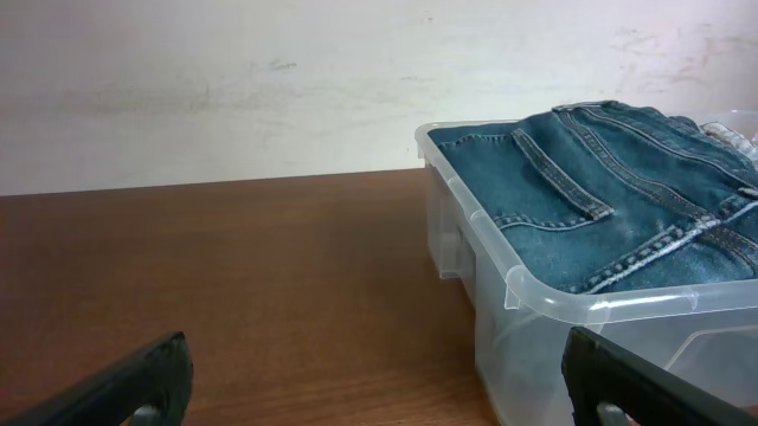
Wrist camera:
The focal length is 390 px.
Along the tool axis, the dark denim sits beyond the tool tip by eighteen centimetres.
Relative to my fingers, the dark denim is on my right.
